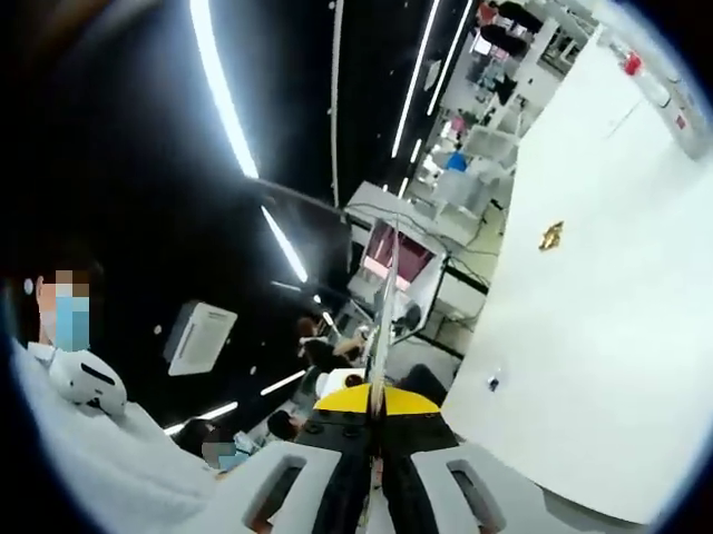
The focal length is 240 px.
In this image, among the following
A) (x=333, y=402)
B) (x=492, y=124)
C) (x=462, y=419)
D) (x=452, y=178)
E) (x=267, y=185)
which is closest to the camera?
(x=333, y=402)

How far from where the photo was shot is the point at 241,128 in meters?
1.330

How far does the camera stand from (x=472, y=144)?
157.6 cm

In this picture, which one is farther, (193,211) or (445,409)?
(193,211)

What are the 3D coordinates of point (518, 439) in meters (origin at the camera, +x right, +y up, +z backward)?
(0.191, -0.210, -0.206)

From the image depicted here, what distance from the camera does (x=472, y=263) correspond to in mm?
2965

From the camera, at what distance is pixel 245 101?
1402 millimetres

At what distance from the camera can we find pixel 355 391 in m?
0.096

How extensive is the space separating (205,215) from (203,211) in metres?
0.054

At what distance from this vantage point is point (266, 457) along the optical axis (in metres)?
0.048

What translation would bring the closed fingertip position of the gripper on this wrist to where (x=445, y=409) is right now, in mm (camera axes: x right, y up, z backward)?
(152, -237, -320)

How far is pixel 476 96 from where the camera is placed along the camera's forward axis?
351.3 cm

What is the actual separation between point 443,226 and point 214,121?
327.2 centimetres

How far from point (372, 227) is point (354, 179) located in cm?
426.5

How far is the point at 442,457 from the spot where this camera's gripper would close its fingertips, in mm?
77

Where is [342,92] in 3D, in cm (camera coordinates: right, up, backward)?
(-39.4, 254.3, -246.1)

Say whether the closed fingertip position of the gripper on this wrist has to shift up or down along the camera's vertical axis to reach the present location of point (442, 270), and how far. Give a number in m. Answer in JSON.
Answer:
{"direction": "up", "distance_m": 0.078}

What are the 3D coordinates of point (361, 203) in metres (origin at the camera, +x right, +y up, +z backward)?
(-0.203, 1.558, -4.675)

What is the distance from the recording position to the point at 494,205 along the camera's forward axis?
2.328m

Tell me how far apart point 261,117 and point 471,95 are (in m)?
4.416

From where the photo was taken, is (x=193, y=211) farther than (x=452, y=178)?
No

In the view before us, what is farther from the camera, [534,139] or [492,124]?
[492,124]

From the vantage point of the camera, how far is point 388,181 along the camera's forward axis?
209.76 inches

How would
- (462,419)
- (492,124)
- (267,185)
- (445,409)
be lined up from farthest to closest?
(492,124) → (267,185) → (445,409) → (462,419)

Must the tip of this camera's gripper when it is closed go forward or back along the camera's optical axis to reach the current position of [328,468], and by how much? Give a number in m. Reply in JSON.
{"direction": "back", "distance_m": 0.079}

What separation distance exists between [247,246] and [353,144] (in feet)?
8.357

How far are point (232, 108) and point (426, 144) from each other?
4.988 m
